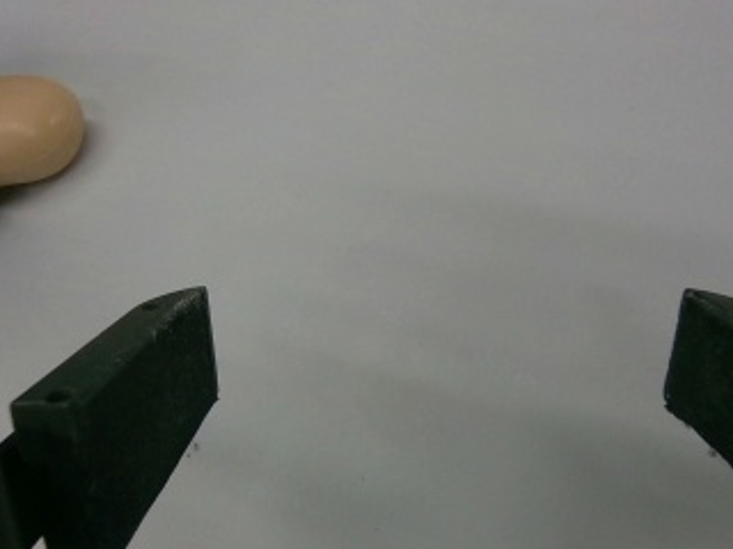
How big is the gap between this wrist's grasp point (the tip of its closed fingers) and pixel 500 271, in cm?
4.3

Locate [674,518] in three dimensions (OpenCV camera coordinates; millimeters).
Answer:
(66, 53, 103)

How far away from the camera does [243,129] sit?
202 mm

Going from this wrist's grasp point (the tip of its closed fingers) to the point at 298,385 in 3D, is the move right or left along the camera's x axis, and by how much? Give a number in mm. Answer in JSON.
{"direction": "left", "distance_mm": 33}

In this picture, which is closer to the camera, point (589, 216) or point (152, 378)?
point (152, 378)

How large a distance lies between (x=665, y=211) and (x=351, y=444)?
12.0cm

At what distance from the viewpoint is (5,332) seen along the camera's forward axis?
15.6cm

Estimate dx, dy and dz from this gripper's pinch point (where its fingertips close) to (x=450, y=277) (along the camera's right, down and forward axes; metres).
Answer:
(0.009, -0.005, 0.035)

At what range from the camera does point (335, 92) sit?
0.210 m

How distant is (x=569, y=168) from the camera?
0.168 metres

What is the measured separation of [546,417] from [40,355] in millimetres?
142

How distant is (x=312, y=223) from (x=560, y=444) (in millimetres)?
100

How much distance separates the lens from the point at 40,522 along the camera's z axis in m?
0.058

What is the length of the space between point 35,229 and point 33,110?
4.5cm

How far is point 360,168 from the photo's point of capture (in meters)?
0.180

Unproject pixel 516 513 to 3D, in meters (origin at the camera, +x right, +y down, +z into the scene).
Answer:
(0.033, 0.053, 0.108)

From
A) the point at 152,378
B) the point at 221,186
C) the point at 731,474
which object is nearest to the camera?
the point at 152,378

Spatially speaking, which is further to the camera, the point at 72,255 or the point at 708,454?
the point at 72,255

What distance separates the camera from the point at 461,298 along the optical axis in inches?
5.60

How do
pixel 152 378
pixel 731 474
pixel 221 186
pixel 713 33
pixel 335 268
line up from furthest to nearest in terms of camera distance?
pixel 713 33 > pixel 221 186 > pixel 335 268 > pixel 731 474 > pixel 152 378

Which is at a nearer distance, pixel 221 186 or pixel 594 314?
pixel 594 314

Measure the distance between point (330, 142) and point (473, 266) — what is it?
78 millimetres

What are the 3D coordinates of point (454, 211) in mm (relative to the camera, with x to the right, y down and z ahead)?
(29, -21, 162)

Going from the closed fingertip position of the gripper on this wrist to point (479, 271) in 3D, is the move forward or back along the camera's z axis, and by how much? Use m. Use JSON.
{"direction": "forward", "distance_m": 0.035}

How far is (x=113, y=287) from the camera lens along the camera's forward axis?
0.529 feet

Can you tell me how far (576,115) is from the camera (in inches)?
7.24

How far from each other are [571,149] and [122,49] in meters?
0.220
